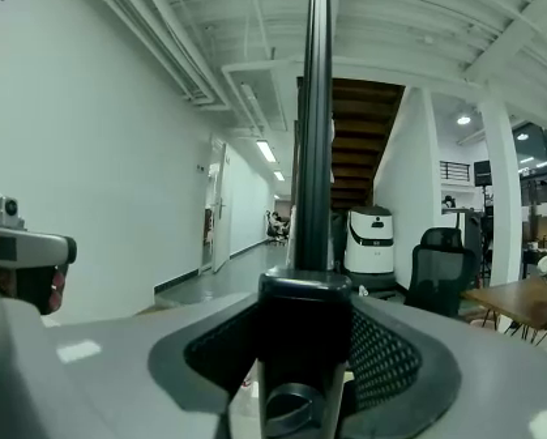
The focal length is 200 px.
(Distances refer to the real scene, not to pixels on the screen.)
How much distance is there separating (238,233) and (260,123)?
7.408 feet

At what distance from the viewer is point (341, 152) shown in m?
2.771

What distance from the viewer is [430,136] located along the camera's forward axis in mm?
1462

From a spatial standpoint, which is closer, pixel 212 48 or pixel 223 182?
pixel 212 48

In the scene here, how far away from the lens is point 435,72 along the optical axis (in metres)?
1.242

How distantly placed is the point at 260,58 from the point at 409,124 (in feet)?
6.153

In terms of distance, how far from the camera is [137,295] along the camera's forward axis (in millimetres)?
1740

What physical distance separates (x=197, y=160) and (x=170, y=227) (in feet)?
3.279

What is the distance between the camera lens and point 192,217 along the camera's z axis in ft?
8.729

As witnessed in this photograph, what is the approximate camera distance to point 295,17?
1197mm

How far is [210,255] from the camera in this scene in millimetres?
3332

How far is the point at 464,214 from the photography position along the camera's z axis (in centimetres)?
158.0

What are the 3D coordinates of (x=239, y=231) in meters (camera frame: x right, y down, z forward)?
(-0.723, 0.267, 4.224)

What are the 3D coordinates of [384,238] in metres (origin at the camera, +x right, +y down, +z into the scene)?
(1.409, 0.267, 2.281)

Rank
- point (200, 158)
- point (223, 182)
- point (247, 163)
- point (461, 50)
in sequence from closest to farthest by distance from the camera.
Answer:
point (461, 50)
point (200, 158)
point (223, 182)
point (247, 163)

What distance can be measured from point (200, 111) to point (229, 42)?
1.108 meters

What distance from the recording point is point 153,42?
4.102 ft

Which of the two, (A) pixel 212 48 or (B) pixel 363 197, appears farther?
(B) pixel 363 197

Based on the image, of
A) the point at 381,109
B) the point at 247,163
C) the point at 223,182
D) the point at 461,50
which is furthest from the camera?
the point at 247,163

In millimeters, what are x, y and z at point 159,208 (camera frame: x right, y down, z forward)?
(-1233, -102, 2039)

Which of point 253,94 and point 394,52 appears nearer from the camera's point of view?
point 394,52

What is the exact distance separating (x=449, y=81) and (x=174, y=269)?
12.300ft

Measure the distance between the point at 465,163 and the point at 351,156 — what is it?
5726 mm
